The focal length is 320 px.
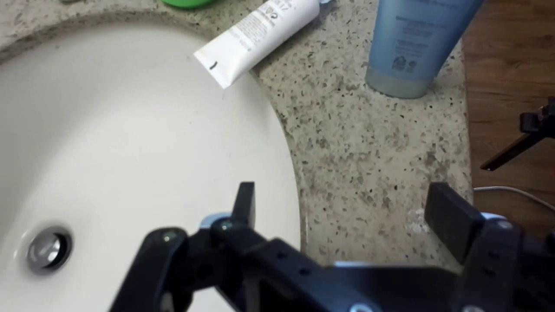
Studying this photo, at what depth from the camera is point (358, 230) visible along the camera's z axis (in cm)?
19.1

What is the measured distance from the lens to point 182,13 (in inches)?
10.79

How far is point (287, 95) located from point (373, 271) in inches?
6.30

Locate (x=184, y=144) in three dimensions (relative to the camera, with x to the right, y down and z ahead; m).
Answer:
(-0.069, -0.009, 0.229)

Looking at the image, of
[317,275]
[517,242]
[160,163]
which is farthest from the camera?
[160,163]

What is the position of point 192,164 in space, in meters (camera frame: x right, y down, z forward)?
(-0.061, 0.006, 0.222)

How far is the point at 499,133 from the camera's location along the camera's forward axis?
3.772 feet

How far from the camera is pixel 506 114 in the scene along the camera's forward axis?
3.851ft

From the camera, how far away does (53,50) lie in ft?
0.927

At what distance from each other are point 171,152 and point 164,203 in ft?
0.121

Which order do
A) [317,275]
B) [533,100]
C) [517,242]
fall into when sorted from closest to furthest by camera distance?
[317,275] < [517,242] < [533,100]

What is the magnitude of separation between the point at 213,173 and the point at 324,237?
0.279ft

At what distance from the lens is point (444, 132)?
0.681 feet

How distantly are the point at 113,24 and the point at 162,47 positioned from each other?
64 mm

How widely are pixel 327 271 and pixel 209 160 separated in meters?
0.152

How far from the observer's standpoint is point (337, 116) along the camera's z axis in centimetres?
22.1

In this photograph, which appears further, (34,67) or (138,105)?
(34,67)

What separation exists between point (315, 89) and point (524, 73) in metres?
1.382

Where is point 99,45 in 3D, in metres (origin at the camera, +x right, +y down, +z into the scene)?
(-0.157, -0.097, 0.277)

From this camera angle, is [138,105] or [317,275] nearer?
[317,275]

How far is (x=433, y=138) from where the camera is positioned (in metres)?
0.207

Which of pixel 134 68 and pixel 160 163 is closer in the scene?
pixel 160 163

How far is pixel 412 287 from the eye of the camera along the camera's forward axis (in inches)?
3.42
